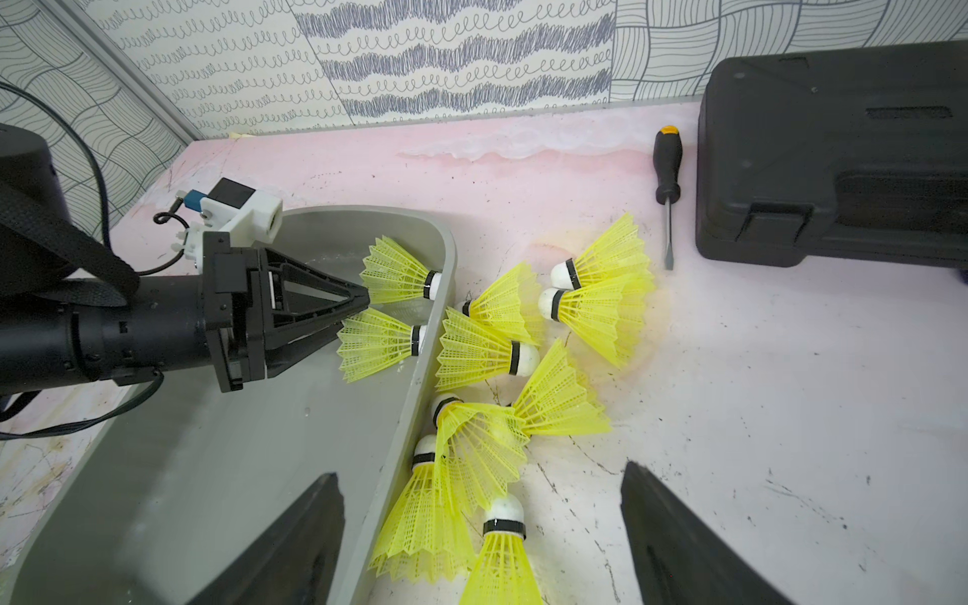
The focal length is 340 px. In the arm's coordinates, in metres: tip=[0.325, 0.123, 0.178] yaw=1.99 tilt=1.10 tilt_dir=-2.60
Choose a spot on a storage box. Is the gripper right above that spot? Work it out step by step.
Storage box: at (236, 472)
Spot straight below the gripper: (533, 528)
Offset right in the image ≈ -0.250 m
Offset up in the image ≈ 0.037 m
Image right, in the arm's axes = (cos(yaw), sin(yaw)) = (cos(1.99), sin(1.99)) = (-0.407, 0.913)
Image up, in the arm's axes = (-sin(yaw), cos(yaw)) = (-0.913, -0.407)
Move = offset right * image right + offset up * image up = -0.250 * (-0.407, 0.913) + 0.037 * (-0.913, -0.407) = (0.068, -0.243) m
Goal = tip + move = (0.325, 0.123) + (0.068, -0.243) = (0.393, -0.120) m
Distance to move = sqrt(0.068^2 + (-0.243)^2) = 0.252 m
Lined up (within 0.02 m)? 0.252 >= 0.02, so no
